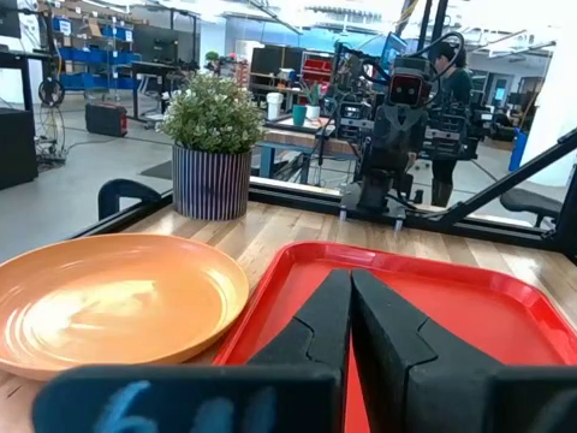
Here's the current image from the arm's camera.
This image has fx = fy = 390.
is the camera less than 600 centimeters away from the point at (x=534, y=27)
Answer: yes
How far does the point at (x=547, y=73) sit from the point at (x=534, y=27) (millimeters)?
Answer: 554 millimeters
